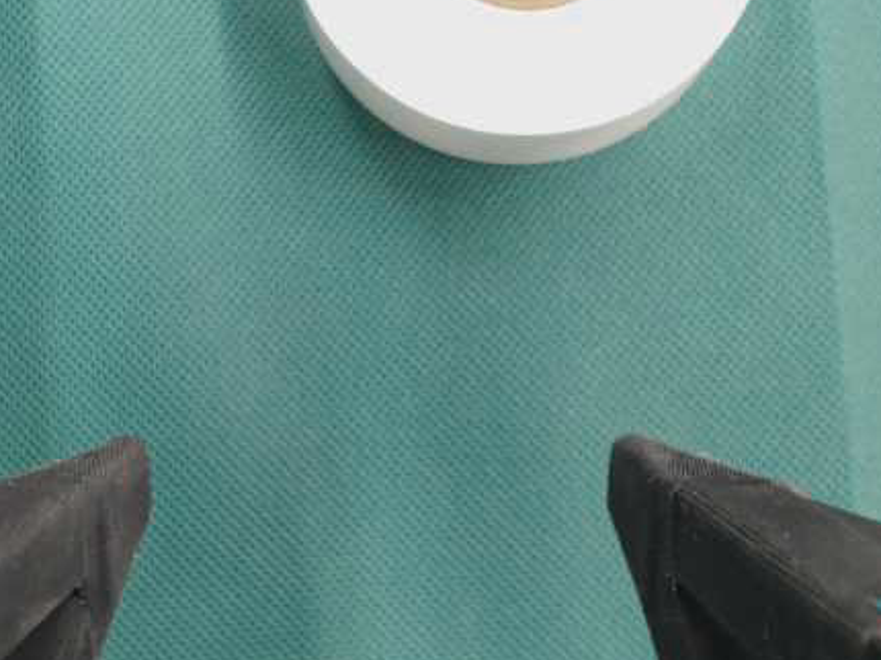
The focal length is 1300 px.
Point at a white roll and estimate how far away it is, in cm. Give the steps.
Position in the image: (486, 72)
Opposite edges: (322, 49), (718, 49)
Apparent size = 718 - 322 = 396 px
Real size ~ 6.1 cm
Distance = focal length * real size / apparent size = 1300 * 6.1 / 396 = 20.0 cm
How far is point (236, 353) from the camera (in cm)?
21.8
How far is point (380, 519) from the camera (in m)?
0.21
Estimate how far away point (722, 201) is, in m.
0.22
